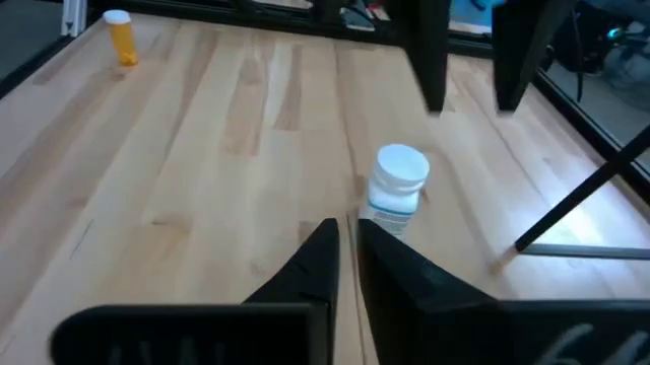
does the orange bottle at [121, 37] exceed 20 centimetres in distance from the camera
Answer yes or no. Yes.
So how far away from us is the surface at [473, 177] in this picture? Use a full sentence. From the viewpoint of this photo, the surface at [473, 177] is 36.9 centimetres away.
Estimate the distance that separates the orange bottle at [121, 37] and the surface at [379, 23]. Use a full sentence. Taking depth into account, the orange bottle at [121, 37] and the surface at [379, 23] are 41.5 centimetres apart.
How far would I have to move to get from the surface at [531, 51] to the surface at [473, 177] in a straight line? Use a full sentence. In the real scene, the surface at [531, 51] and the surface at [473, 177] are separated by 21.2 centimetres, point to point.
